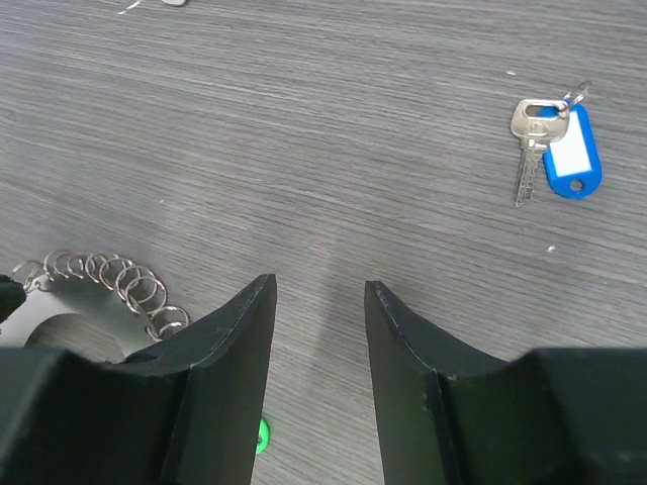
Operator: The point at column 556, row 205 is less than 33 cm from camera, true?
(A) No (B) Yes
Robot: (B)
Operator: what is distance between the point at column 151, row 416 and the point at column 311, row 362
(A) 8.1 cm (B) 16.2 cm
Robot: (B)
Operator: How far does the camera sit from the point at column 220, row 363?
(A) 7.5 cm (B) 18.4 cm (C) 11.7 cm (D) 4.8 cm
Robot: (A)
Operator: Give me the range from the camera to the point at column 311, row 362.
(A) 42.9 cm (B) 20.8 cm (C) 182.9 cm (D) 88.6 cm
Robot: (B)
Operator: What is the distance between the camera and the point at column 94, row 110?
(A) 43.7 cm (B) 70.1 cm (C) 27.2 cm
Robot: (C)
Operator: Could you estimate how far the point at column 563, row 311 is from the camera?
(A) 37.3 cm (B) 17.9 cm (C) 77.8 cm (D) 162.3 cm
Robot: (B)
